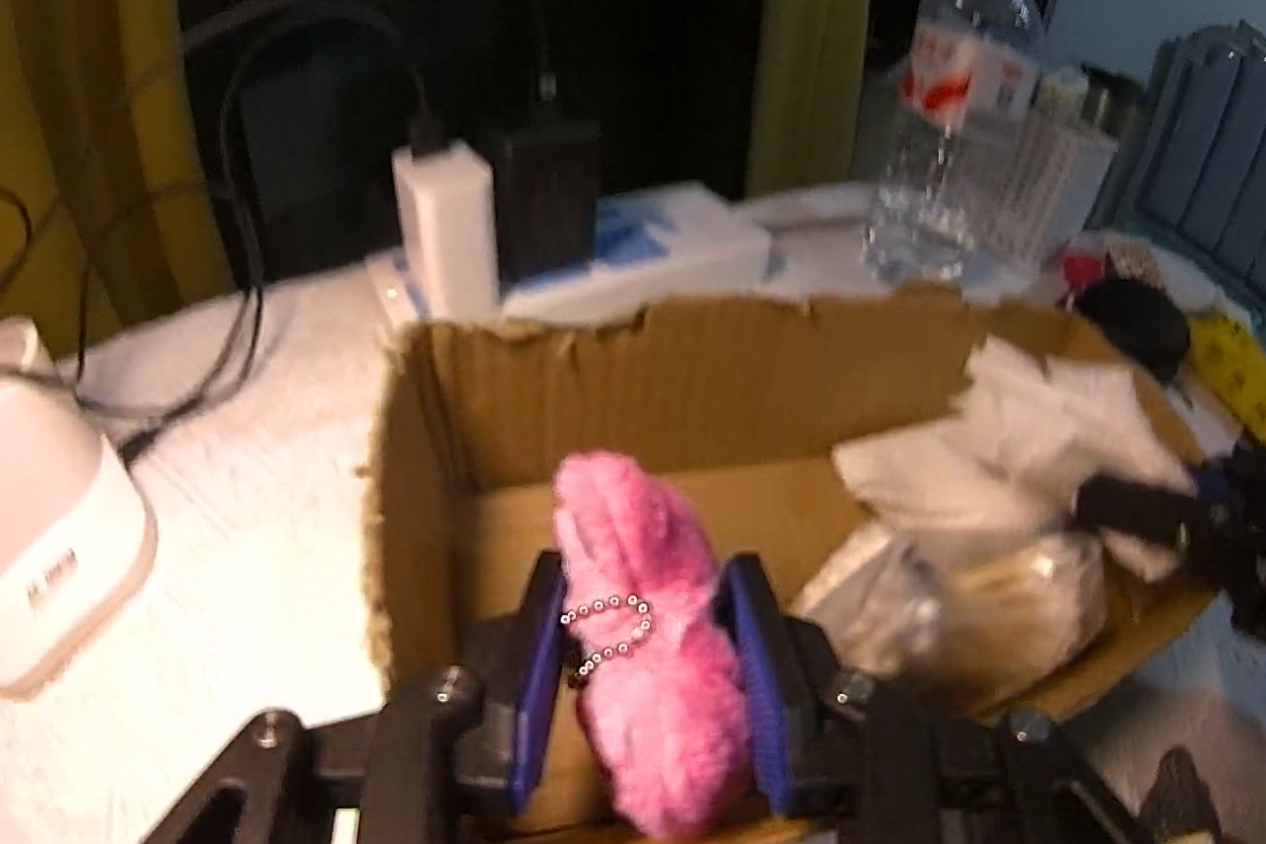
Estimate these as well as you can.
Jaw opening for the pink toy? Tell me briefly. roughly 2.4 cm
Between the cardboard box at (x=732, y=396) and the pink toy, which is further from where the shot was taken? Answer in a sentence. The cardboard box is deeper.
